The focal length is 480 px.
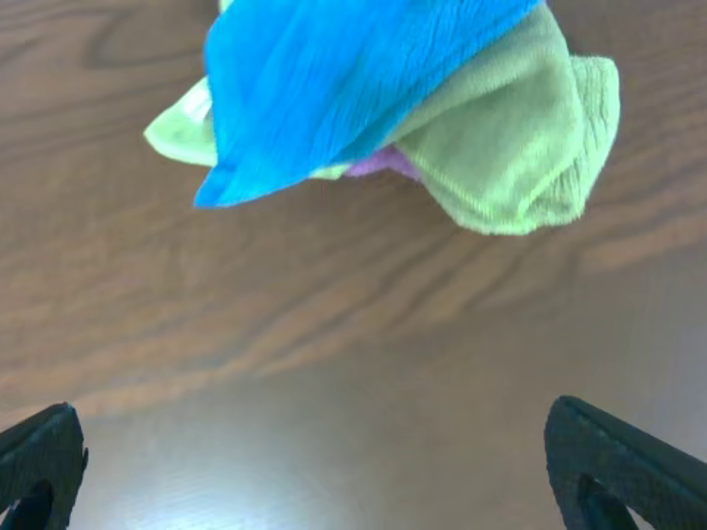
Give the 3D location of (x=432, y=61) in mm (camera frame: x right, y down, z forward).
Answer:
(39, -102, 242)

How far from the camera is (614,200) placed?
33.4 cm

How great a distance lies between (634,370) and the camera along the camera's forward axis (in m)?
0.32

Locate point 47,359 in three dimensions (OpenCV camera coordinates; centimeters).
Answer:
(-20.4, 6.4, 29.8)

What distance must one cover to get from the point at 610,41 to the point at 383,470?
1.085ft

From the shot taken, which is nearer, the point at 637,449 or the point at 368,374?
the point at 637,449

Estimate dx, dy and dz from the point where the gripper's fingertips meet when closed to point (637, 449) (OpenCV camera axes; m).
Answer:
(0.052, -0.007, -0.020)

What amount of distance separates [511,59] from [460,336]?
0.17m

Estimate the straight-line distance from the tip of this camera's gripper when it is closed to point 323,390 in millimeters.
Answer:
217

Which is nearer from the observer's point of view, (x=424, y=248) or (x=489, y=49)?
(x=489, y=49)

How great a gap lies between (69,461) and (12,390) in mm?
273

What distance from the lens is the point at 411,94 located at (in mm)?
246

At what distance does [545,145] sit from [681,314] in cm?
16.6

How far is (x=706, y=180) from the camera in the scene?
33.9 centimetres

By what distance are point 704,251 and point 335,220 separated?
240 millimetres

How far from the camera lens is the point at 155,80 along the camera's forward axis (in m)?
0.33

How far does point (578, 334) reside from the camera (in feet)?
1.05

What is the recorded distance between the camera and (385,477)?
0.30 meters

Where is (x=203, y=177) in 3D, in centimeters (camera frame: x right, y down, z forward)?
(-10.4, -6.1, 32.1)

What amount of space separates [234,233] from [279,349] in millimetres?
83

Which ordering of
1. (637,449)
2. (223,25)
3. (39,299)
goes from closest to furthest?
(637,449) → (223,25) → (39,299)

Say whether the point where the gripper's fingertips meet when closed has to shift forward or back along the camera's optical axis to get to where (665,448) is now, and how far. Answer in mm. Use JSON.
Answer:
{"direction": "back", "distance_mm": 19}

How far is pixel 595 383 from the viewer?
1.036 feet

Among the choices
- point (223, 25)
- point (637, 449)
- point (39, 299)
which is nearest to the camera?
point (637, 449)

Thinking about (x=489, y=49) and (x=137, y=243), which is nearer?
(x=489, y=49)

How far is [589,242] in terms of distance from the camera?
1.077ft

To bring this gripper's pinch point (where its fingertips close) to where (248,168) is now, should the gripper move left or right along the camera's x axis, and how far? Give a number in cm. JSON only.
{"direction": "left", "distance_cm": 4.7}
